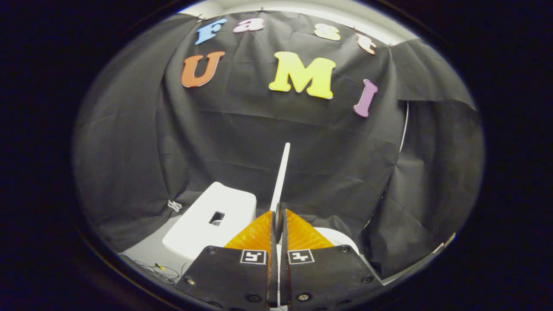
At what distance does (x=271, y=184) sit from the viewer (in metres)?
1.06

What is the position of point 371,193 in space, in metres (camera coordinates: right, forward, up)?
(0.783, 0.975, -0.354)

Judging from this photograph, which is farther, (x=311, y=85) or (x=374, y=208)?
(x=374, y=208)

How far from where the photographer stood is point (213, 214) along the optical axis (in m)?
0.35

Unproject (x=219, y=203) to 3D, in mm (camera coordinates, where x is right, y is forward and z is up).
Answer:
(-207, 415, -177)

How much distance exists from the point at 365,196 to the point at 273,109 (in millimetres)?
1085

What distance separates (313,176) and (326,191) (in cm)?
21.3

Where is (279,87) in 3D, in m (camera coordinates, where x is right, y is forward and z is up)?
(-0.007, 0.751, 0.492)

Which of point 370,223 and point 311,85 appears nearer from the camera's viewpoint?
point 311,85

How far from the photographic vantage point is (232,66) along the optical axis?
0.68m

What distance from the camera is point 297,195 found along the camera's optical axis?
1.12 metres

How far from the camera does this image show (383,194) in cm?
94.2

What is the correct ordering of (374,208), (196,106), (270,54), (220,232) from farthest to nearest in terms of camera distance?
(374,208) → (196,106) → (270,54) → (220,232)

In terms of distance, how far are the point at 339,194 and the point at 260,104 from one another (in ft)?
3.30

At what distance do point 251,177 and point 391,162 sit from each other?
3.705 feet

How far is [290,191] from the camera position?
1.10m

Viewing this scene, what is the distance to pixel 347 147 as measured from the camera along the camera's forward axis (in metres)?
0.92

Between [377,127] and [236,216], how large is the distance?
1.06 m

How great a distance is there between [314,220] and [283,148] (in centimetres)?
84.4

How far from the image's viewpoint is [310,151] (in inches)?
37.36

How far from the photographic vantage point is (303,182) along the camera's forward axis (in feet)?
3.49

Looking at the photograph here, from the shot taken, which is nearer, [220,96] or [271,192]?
[220,96]

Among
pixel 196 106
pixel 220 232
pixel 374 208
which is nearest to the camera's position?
pixel 220 232
